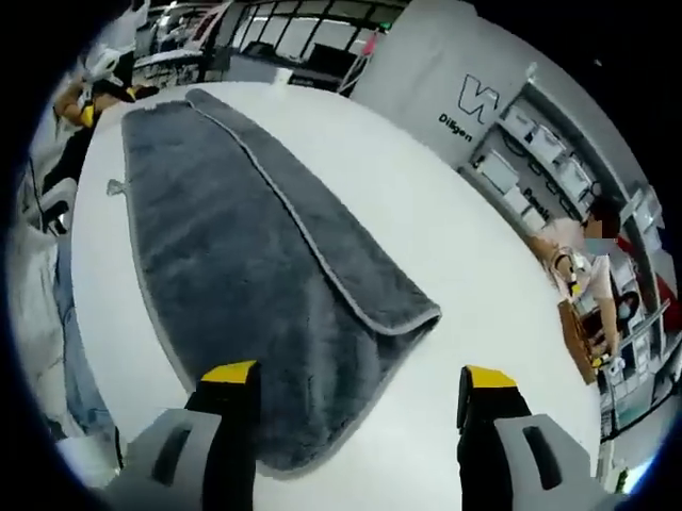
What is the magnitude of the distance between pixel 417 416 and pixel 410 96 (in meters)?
2.944

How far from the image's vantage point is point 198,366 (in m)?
0.120

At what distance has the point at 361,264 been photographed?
0.825 feet

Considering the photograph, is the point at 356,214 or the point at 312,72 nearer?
the point at 356,214

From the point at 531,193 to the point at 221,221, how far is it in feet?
9.263

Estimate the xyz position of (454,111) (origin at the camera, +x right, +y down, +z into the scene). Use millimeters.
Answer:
(1155, -1774, 1970)

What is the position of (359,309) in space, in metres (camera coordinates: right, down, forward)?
(0.005, 0.041, 0.206)

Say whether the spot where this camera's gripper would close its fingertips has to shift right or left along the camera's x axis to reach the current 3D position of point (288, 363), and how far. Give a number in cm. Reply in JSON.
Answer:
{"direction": "left", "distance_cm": 6.1}

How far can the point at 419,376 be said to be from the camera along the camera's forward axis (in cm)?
20.1

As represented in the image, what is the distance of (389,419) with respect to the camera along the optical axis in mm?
160

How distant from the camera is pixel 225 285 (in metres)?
0.167

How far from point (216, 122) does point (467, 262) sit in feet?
1.840

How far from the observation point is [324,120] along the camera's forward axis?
0.555 meters

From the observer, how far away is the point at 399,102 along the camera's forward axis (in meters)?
2.180

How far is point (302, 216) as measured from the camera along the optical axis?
0.257 meters

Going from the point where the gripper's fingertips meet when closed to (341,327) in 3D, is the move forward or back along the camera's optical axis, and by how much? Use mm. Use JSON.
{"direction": "forward", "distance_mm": 65}

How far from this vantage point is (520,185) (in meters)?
1.926

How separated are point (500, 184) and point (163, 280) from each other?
243.7 cm

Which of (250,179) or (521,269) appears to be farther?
(521,269)

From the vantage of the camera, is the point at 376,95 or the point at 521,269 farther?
the point at 376,95

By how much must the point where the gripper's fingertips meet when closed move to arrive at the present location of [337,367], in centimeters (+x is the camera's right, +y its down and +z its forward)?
(-2.5, 2.7, 3.9)

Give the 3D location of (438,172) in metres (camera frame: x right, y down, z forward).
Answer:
(0.301, -0.328, 0.719)

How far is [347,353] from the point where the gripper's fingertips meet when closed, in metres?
0.057

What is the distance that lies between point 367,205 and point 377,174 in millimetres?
146

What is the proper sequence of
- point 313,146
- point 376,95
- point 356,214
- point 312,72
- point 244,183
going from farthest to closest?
1. point 376,95
2. point 312,72
3. point 313,146
4. point 356,214
5. point 244,183

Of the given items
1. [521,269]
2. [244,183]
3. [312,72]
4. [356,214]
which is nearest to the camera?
[244,183]

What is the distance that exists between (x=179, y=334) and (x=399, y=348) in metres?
0.194
